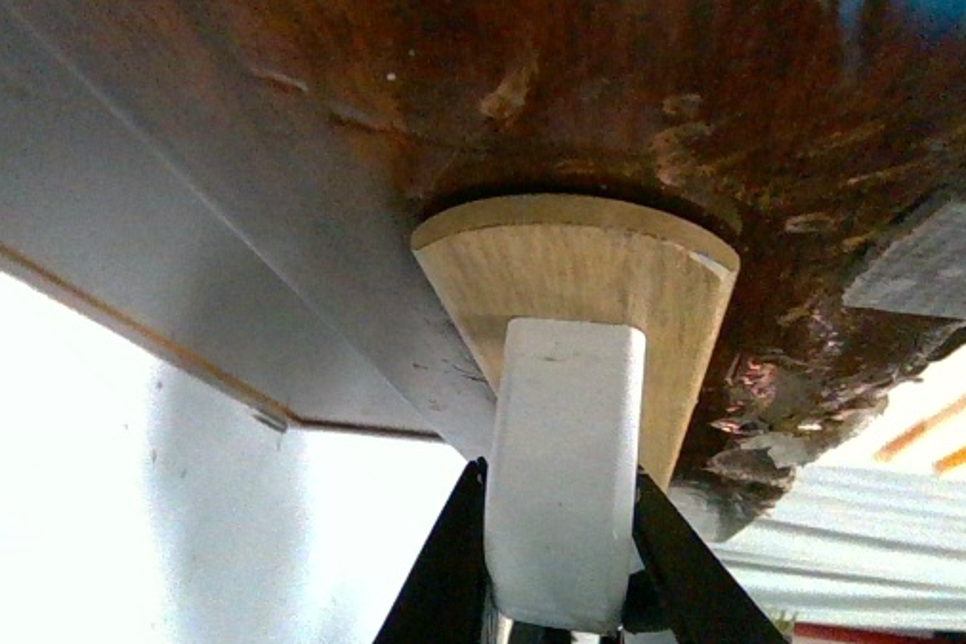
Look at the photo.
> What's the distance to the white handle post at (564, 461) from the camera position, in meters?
0.072m
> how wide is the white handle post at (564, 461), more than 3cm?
Nope
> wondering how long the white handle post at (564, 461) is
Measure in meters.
0.031m
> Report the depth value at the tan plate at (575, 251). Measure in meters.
0.065m
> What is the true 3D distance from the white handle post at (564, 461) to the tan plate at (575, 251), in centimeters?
2.0cm
